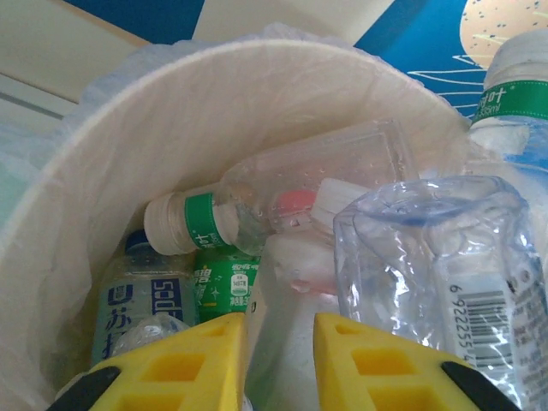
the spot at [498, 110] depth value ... 6 inches
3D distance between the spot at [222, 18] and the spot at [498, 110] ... 9 inches
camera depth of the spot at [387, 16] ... 10 inches
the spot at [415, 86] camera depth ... 7 inches
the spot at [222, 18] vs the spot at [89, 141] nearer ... The spot at [89, 141]
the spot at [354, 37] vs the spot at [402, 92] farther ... The spot at [354, 37]
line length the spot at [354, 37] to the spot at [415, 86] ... 5 inches
